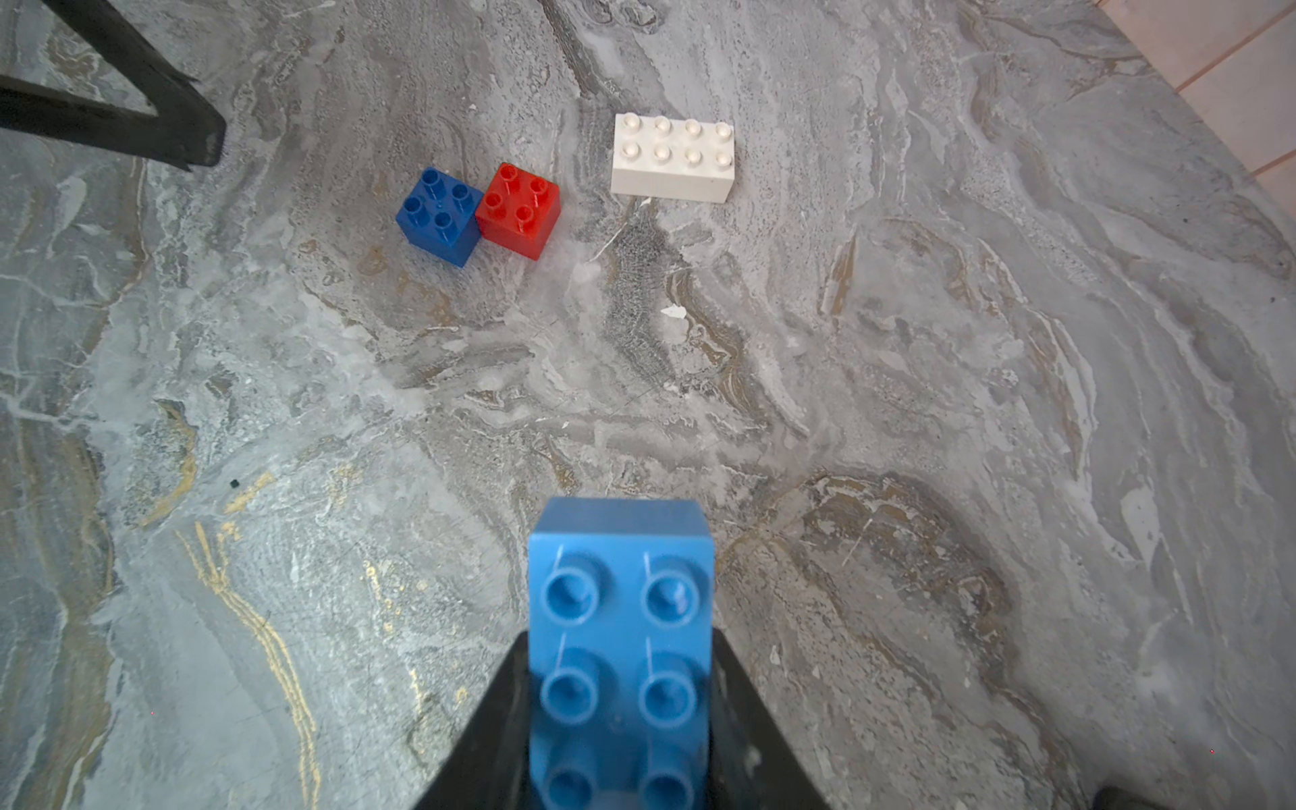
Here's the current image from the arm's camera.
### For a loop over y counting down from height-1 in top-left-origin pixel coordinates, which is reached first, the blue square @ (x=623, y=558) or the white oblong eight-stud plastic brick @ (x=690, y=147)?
the blue square

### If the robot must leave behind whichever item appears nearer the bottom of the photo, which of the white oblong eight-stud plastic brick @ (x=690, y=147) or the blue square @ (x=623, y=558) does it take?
the white oblong eight-stud plastic brick

